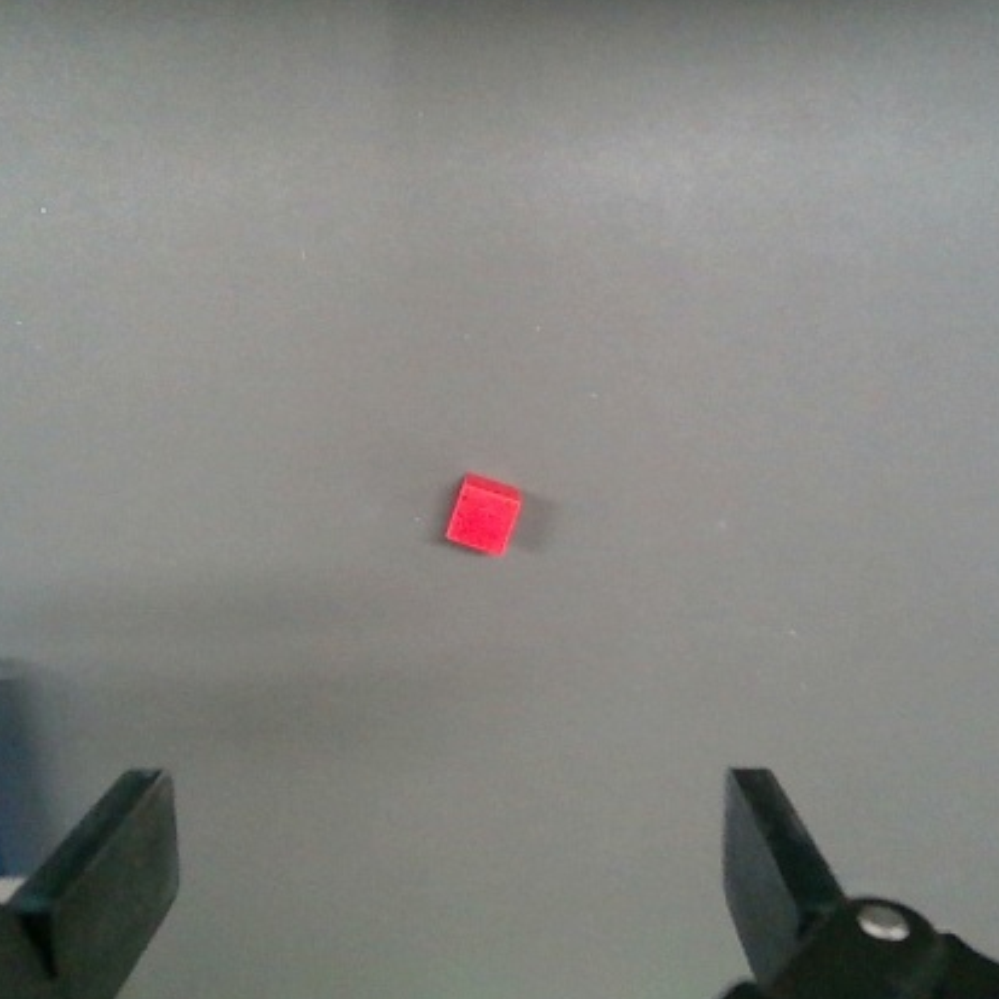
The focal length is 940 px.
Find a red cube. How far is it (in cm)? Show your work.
Location: (482, 518)
Edges: (474, 547), (495, 483)
Span in pixels = sqrt((495 - 474)^2 + (547 - 483)^2) = 67 px
True span ≈ 4.2 cm
Depth = focal length * true span / span in pixels = 940 * 4.2 / 67 = 58.9 cm
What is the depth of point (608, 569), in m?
0.60
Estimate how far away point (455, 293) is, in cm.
57.1
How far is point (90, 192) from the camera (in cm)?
56.1
